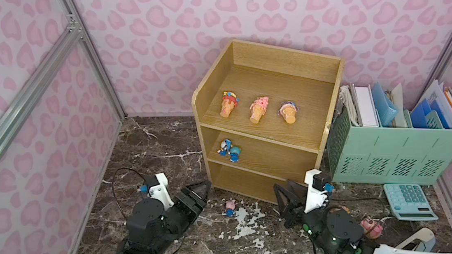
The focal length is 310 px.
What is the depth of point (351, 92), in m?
0.92
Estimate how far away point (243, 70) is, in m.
0.90
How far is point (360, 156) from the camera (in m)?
0.93
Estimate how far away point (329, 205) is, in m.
0.97
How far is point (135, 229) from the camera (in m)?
0.55
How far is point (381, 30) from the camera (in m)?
1.01
